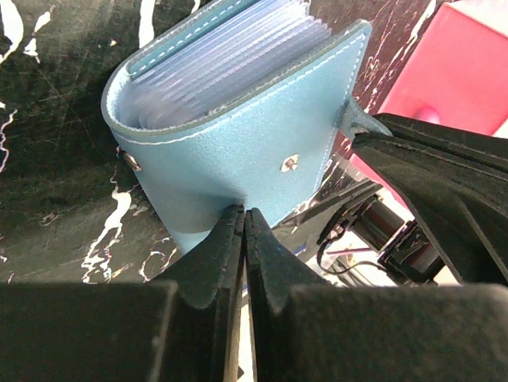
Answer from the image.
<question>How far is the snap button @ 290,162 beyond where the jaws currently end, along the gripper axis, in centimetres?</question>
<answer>1.1 centimetres</answer>
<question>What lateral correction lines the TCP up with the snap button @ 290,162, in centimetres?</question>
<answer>Right 1.7 centimetres</answer>
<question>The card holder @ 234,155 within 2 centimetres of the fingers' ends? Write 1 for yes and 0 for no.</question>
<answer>0</answer>
